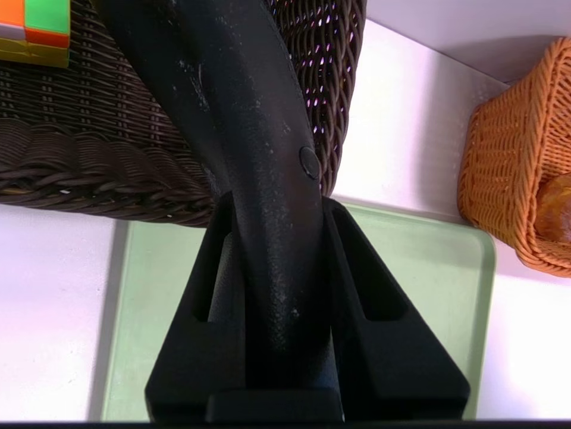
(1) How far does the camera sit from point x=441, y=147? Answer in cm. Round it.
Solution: 41 centimetres, roughly.
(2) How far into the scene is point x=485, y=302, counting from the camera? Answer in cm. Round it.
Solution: It's 45 centimetres away.
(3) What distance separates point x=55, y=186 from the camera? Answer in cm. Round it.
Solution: Close to 15 centimetres.
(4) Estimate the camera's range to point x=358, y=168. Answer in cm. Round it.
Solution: Looks like 36 centimetres.
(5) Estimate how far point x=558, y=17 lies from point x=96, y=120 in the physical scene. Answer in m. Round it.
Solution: Roughly 0.37 metres.
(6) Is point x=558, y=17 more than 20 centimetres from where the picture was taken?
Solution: yes
